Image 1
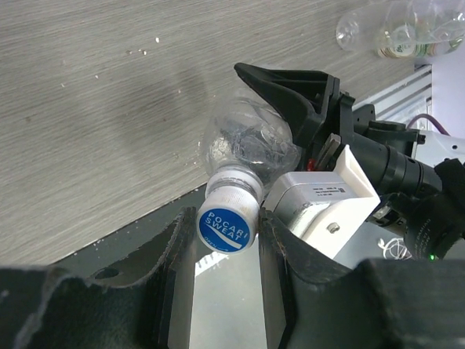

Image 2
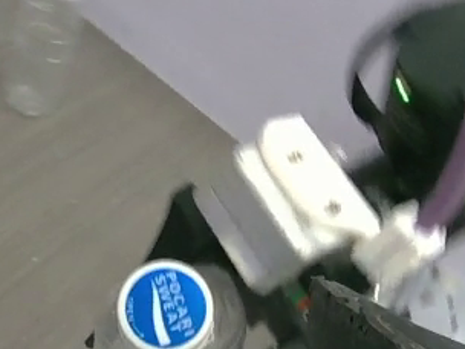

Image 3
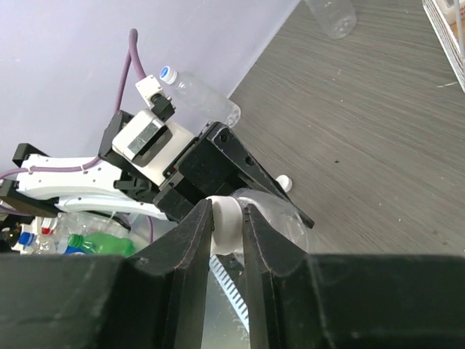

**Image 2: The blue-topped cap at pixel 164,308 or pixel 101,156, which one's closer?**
The blue-topped cap at pixel 164,308.

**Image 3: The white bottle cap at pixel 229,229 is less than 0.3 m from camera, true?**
Yep.

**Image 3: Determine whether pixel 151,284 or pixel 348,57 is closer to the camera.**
Pixel 151,284.

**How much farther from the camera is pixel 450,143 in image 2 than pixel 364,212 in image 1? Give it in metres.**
0.081 m.

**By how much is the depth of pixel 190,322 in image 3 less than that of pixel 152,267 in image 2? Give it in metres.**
0.091 m.

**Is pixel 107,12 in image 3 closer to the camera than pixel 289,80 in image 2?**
Yep.

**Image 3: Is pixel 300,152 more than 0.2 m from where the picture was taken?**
Yep.

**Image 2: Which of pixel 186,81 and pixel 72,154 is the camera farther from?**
Pixel 186,81.

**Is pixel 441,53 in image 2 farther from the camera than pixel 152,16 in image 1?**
Nope.

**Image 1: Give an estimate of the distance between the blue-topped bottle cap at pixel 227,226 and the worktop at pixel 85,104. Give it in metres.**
0.266 m.

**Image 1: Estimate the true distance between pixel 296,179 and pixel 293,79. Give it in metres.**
0.136 m.

